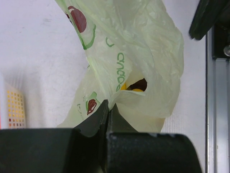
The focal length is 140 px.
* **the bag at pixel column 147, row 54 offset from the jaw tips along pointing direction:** 0.044 m.
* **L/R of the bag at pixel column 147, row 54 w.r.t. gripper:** Right.
